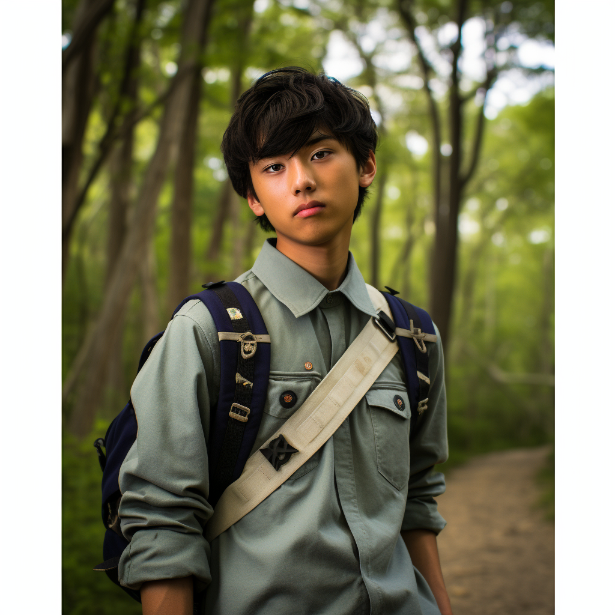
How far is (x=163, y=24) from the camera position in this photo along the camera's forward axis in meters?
8.25

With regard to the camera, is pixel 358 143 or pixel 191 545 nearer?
pixel 191 545

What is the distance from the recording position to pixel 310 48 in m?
12.3

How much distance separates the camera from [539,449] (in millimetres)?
16281

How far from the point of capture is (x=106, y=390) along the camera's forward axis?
43.0 ft

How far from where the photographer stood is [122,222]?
9.63 meters

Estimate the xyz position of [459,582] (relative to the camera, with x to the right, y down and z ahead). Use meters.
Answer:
(1.65, 2.99, 5.89)

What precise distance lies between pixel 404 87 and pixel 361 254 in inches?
438

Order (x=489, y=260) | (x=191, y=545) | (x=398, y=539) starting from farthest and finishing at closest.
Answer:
(x=489, y=260) > (x=398, y=539) > (x=191, y=545)

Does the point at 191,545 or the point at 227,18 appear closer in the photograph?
the point at 191,545

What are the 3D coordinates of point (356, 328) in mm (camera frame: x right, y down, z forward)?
(157, 66, 1740)

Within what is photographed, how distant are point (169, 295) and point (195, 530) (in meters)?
6.87

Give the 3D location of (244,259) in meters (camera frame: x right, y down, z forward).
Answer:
(-1.39, -1.06, 11.87)

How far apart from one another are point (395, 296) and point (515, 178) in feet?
56.0

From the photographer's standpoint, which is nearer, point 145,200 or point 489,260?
point 145,200

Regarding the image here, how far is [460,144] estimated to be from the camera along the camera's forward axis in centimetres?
879

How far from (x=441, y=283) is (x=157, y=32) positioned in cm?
569

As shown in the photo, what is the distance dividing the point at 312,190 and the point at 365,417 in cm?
69

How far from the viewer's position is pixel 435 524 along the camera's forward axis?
6.14 ft

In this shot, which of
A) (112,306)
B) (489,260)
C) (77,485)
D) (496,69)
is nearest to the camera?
(77,485)

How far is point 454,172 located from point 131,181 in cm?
573

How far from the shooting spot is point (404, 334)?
1763 millimetres

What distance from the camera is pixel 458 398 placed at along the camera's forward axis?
70.4 ft
